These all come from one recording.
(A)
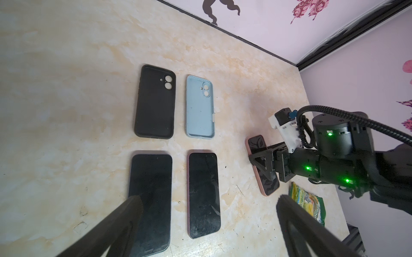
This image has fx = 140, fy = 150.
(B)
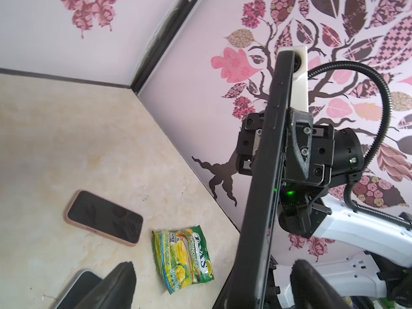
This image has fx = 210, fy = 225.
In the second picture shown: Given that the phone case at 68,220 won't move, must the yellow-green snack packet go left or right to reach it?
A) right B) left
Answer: B
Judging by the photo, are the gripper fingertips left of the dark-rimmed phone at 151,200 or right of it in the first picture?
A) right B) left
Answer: A
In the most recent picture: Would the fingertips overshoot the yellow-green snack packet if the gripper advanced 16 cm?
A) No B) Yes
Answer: A
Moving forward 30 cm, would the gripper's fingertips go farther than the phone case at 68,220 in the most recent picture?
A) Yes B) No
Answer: A
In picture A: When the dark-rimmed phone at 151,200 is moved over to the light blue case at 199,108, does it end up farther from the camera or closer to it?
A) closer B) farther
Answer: B
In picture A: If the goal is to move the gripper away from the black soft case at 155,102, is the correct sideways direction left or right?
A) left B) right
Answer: B
